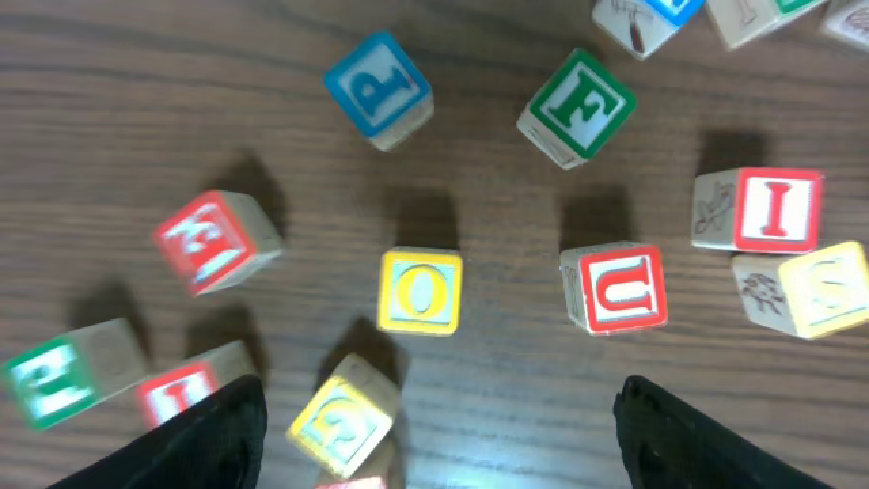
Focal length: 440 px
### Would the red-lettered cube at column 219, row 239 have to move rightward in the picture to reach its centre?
yes

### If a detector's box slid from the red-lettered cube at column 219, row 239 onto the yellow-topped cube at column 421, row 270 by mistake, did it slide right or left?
right

